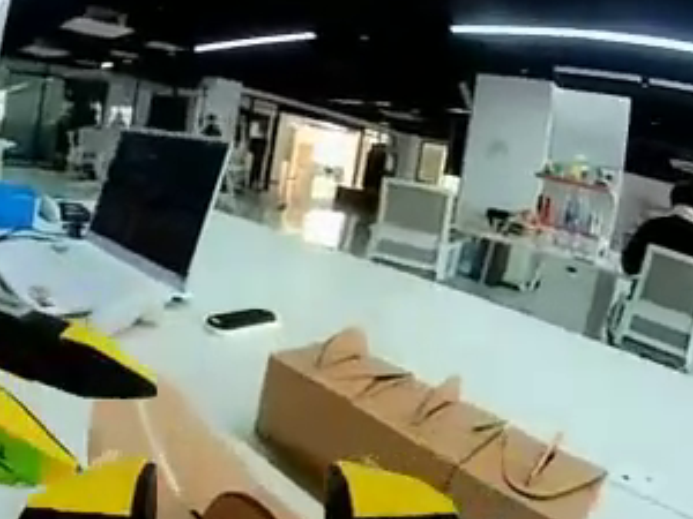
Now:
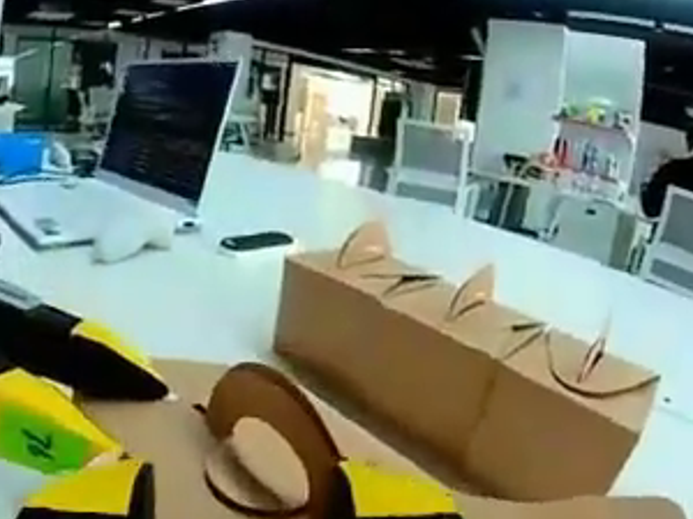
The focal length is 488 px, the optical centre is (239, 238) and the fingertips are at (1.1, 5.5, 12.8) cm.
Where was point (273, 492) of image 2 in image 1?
out of view
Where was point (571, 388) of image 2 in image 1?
[520, 491]
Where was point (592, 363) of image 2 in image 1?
[543, 464]
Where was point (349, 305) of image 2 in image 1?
[325, 405]
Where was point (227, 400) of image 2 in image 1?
[219, 516]
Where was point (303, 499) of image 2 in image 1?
out of view
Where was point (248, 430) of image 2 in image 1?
out of view
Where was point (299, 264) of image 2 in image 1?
[281, 362]
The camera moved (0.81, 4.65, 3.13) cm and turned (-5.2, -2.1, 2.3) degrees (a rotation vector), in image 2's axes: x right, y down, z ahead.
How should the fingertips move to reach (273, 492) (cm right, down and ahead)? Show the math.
Match in image 1: out of view, so can't triangulate
Estimated depth ≈ 13.9 cm
Right of the camera ≈ 1.1 cm
Down from the camera ≈ 8.1 cm
Offset = (right, down, depth) - fingertips = (1.1, 8.1, 13.9) - (1.1, 5.5, 12.8) = (0.0, 2.6, 1.1) cm
Would the fingertips close on that exact spot? no
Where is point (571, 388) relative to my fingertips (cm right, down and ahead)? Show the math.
Match in image 1: (520, 491)
Lens distortion: too large to triangulate
Estimated depth ≈ 20.7 cm
Right of the camera ≈ 17.7 cm
Down from the camera ≈ 8.1 cm
Offset = (right, down, depth) - fingertips = (17.7, 8.1, 20.7) - (1.1, 5.5, 12.8) = (16.6, 2.6, 7.9) cm
Would the fingertips close on that exact spot? no
